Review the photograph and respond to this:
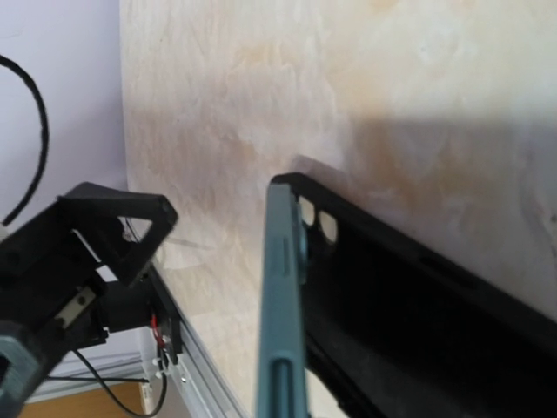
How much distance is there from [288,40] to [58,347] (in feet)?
0.62

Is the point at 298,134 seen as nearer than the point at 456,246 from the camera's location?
No

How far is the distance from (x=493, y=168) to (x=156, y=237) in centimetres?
17.1

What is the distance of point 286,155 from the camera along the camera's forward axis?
0.651ft

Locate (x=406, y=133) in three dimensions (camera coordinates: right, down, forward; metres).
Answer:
(0.040, -0.023, 0.130)

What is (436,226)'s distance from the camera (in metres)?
0.12

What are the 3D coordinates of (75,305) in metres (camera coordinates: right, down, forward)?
(-0.117, 0.056, 0.245)

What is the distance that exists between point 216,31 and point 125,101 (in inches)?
14.75

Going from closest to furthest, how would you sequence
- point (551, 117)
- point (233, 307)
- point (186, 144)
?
1. point (551, 117)
2. point (233, 307)
3. point (186, 144)

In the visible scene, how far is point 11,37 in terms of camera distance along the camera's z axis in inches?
21.94

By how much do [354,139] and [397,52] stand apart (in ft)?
0.12

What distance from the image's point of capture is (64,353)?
21.6 centimetres

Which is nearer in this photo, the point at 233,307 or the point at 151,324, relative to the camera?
the point at 233,307

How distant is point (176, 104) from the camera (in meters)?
0.35

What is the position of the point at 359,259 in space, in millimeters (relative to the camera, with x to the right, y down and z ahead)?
(29, 18, 152)

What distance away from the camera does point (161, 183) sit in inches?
17.27

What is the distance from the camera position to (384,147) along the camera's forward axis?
0.460ft

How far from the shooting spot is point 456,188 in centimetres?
11.6

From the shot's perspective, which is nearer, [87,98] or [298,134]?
[298,134]

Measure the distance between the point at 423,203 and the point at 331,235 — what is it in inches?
1.99

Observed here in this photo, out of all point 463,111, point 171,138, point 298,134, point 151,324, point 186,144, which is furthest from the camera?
point 151,324

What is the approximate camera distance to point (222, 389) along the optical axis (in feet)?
1.13
